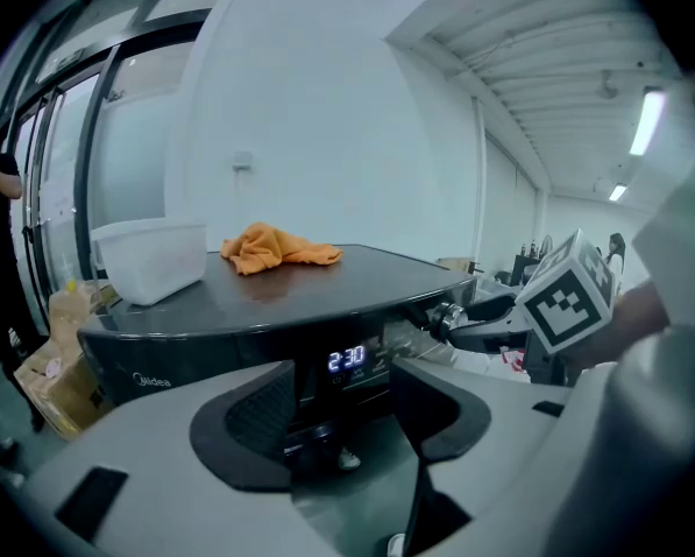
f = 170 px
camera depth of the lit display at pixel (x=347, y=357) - 17.1 centimetres
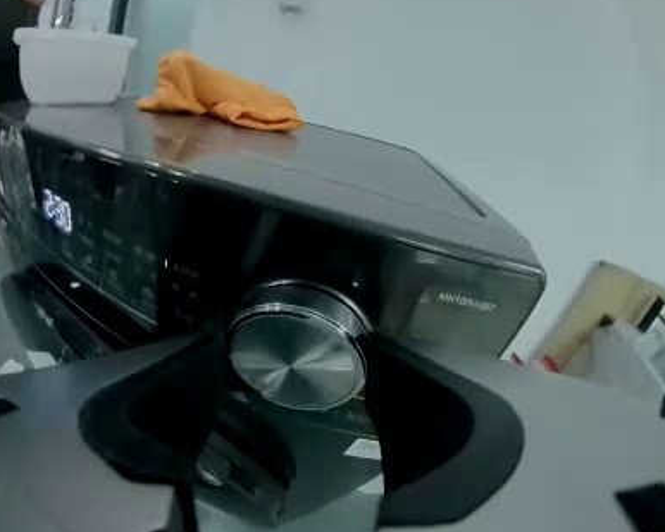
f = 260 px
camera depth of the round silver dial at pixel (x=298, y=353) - 10.8 centimetres
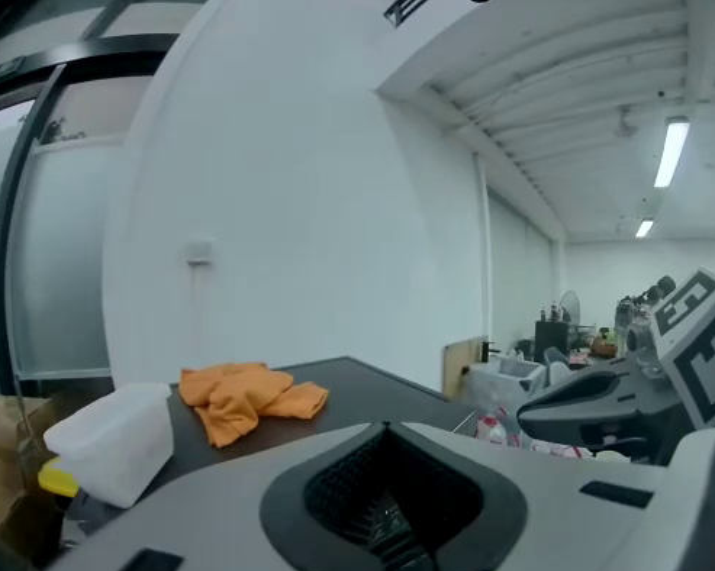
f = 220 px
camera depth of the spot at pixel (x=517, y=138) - 163.3 centimetres
